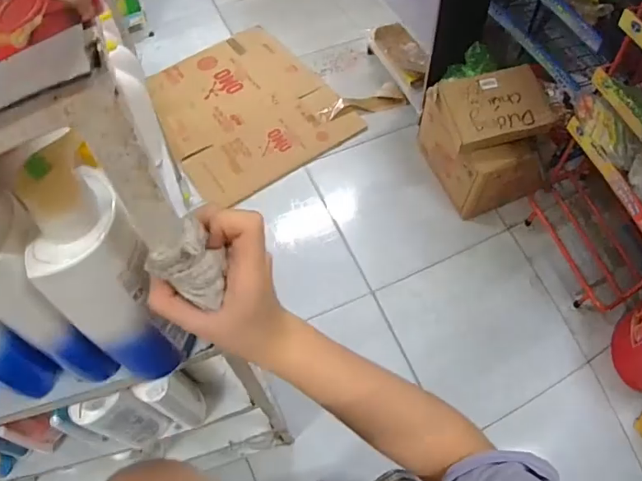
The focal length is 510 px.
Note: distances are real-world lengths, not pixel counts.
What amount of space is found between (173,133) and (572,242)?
4.566 feet

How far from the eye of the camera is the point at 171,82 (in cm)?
184.2

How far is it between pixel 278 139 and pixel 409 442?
145.6 centimetres

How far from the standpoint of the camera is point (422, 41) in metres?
1.619

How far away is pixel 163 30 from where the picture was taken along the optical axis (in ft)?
6.427

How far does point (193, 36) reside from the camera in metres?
1.930

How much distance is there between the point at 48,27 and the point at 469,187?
54.37 inches

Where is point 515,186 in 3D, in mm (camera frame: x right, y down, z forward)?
(584, -151, 1427)

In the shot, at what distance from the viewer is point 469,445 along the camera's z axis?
1.127 ft

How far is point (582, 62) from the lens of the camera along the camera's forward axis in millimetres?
1467

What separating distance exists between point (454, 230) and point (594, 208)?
495 millimetres

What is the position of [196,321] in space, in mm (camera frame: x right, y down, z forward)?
(-71, 48, 283)

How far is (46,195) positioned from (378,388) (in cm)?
23.3

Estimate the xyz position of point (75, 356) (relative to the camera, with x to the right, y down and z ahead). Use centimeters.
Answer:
(-18.8, 9.4, 35.2)

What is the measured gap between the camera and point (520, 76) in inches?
52.23

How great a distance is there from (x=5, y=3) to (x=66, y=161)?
0.105 meters

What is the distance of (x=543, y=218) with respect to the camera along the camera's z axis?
4.922 feet

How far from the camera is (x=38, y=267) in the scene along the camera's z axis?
0.809ft
